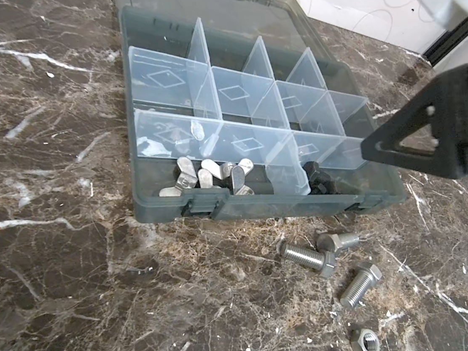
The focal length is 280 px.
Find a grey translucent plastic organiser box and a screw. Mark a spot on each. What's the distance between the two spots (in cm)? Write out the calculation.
Grey translucent plastic organiser box: pixel (216, 113), depth ≈ 25.3 cm
Screw: pixel (368, 275), depth ≈ 29.3 cm
Difference in the image plane ≈ 21.1 cm
Depth difference = 29.3 - 25.3 = 4.0 cm
Straight-line distance = sqrt(difference in the image plane^2 + depth difference^2) = sqrt(21.1^2 + 4.0^2) = 21.5 cm
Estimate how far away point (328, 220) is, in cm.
32.9
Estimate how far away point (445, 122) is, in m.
0.19
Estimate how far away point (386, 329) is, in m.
0.30
